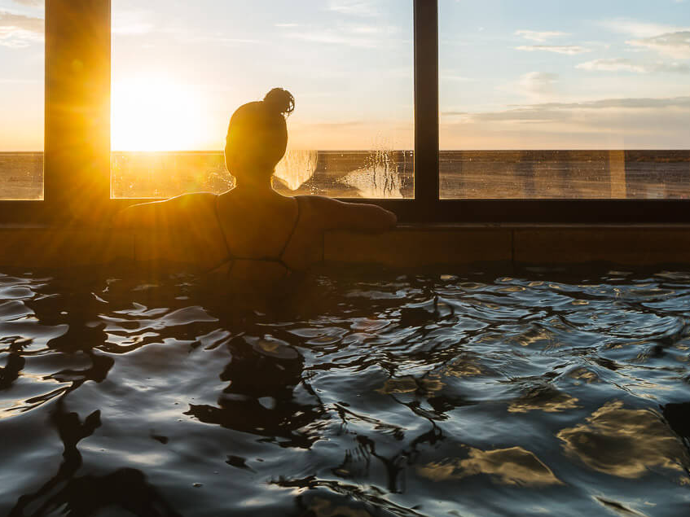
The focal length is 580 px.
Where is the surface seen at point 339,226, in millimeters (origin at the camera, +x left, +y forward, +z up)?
(40, 2749, 155)

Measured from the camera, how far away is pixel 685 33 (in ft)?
14.2

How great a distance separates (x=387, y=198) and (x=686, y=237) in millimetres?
1768

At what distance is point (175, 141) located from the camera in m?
3.83

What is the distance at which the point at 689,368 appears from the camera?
2.14 metres

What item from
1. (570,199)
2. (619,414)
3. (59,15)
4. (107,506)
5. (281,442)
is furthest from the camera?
(570,199)

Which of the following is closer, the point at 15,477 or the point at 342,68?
the point at 15,477

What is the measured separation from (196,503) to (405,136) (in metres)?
3.35

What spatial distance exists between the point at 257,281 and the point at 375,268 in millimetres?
1063

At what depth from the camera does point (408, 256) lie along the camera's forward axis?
371 centimetres

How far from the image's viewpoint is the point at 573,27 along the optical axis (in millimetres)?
4281

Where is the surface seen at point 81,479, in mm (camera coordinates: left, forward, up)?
(540, 1160, -449)

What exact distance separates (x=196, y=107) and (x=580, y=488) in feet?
11.8

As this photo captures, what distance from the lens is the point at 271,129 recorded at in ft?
7.94

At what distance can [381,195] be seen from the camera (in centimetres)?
407

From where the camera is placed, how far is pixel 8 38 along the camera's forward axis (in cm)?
363

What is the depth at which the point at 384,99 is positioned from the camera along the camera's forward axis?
4.11 m

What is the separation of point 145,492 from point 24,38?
144 inches

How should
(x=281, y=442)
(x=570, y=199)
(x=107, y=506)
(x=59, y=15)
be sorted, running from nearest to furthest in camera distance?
1. (x=107, y=506)
2. (x=281, y=442)
3. (x=59, y=15)
4. (x=570, y=199)

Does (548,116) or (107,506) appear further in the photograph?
(548,116)

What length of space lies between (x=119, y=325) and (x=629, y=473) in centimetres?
184

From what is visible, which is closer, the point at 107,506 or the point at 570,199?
the point at 107,506

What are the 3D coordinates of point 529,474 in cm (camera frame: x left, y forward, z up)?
(-37, 133, -44)
